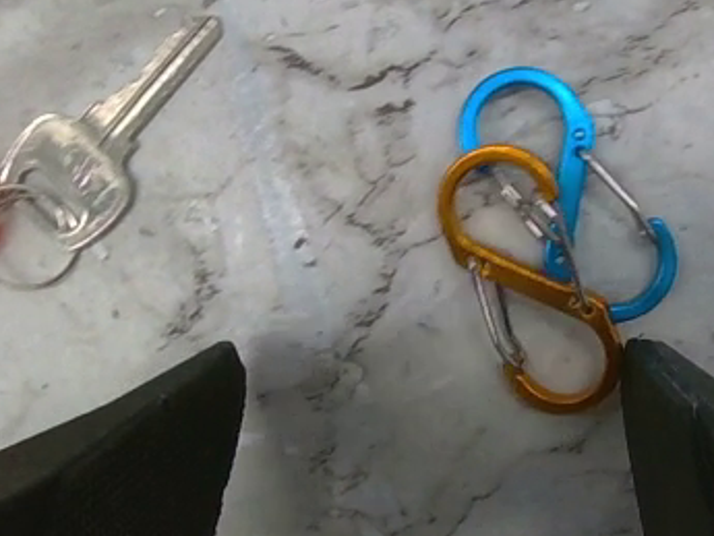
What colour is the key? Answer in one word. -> Silver
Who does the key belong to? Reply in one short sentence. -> The photo can't tell me who owns it.
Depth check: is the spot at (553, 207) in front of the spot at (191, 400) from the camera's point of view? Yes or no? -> No.
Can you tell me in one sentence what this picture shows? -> A key on a ring and two S-shaped carabiners, one blue and one orange, lie on a grey marbled surface, with dark gripper fingers reaching in from the bottom corners.
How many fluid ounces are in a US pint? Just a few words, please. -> 16 US fluid ounces
